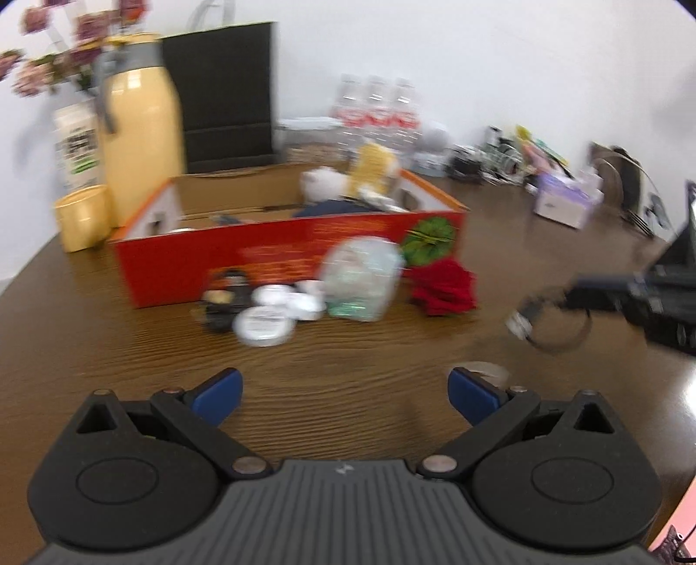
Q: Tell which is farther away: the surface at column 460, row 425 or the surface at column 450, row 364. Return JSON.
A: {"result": "surface at column 450, row 364"}
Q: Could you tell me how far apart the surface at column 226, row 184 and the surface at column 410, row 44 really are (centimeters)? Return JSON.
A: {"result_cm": 55.6}
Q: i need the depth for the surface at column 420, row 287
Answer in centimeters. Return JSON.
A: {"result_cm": 27.7}
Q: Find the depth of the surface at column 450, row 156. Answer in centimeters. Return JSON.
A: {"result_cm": 73.1}
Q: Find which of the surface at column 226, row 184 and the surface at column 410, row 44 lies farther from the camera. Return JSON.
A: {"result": "surface at column 410, row 44"}
